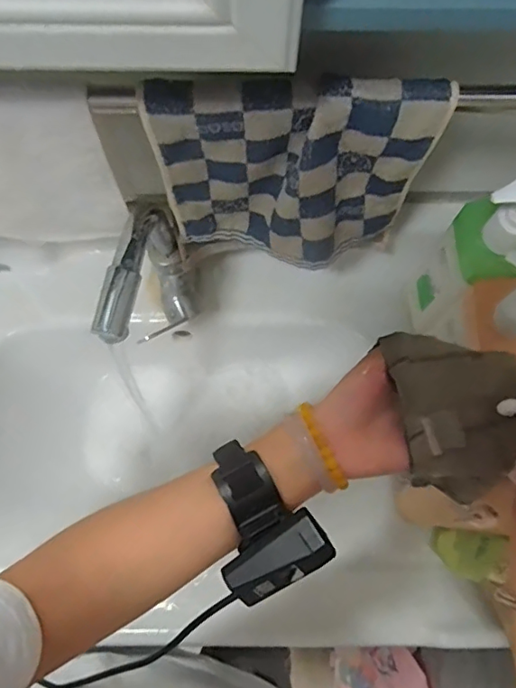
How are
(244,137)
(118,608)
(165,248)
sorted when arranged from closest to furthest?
(118,608) < (244,137) < (165,248)

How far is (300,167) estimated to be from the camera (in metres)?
0.399

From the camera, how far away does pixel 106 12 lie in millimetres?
245

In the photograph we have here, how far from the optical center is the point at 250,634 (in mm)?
587

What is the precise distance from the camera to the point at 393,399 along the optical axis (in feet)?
1.306

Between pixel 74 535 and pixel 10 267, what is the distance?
0.442 meters

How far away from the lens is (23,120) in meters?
0.377

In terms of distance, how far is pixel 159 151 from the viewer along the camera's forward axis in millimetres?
401

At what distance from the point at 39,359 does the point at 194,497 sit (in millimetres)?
420

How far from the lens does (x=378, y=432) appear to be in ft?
1.304

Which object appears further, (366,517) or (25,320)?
(25,320)

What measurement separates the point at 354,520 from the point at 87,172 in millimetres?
448

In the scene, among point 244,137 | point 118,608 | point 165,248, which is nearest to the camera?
point 118,608

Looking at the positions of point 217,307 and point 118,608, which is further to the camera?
point 217,307

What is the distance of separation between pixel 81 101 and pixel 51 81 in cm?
2.2

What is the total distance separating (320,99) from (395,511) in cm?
45.5

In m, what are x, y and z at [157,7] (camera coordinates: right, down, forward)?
(-0.044, -0.148, 0.244)

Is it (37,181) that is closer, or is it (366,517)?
(37,181)

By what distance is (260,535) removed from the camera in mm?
364

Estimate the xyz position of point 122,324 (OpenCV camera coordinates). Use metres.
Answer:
(-0.108, -0.015, 0.438)

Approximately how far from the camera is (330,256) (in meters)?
0.518

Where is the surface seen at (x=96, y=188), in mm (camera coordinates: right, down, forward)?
(-132, -127, 449)

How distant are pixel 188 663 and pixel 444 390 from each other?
397mm
